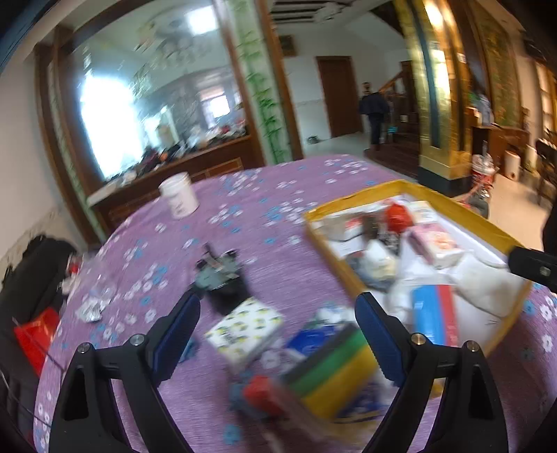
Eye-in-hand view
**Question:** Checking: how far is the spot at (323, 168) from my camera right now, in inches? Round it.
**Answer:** Its depth is about 25 in.

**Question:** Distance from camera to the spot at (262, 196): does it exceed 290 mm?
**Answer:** yes

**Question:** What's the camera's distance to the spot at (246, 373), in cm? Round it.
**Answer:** Roughly 18 cm.

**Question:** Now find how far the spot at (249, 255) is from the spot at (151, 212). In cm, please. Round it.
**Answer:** About 47 cm.

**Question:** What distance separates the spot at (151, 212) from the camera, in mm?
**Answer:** It's roughly 619 mm from the lens.

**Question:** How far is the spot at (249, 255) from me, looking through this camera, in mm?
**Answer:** 350 mm.

